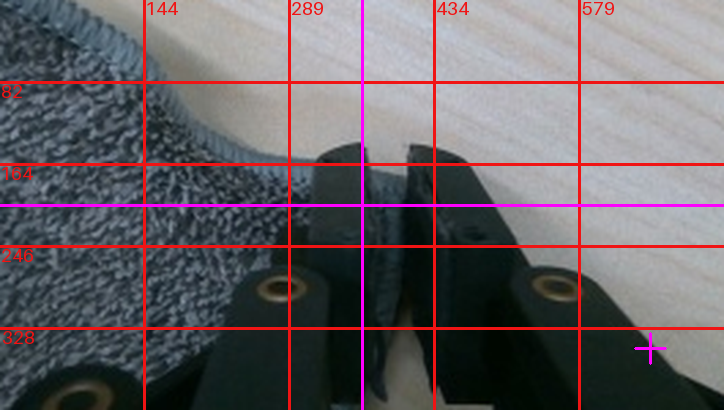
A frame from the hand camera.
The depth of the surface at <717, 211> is 0.120 m.
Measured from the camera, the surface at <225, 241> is 0.105 m away.
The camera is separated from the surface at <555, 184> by 0.122 m.
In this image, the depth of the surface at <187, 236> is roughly 0.105 m.
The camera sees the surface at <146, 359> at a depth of 0.105 m.
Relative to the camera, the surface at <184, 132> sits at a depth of 0.102 m.
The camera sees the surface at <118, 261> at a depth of 0.104 m.
